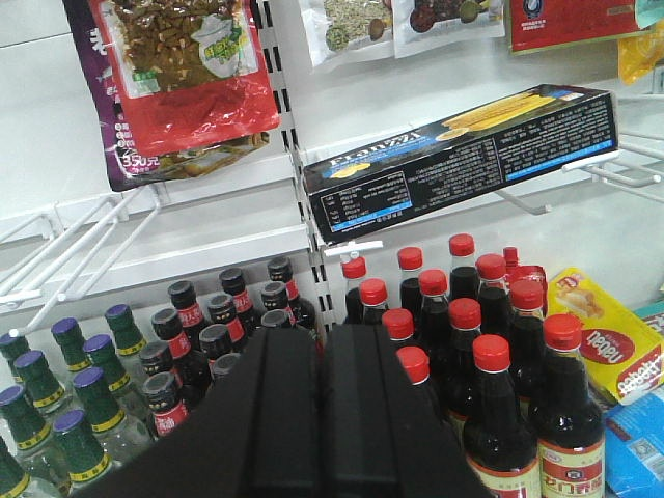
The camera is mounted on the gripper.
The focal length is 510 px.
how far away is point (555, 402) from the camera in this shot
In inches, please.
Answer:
Roughly 18.8 inches
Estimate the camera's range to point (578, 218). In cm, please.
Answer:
Roughly 74.9 centimetres
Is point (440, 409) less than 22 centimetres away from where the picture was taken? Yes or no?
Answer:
No
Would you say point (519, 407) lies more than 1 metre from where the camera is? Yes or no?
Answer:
No
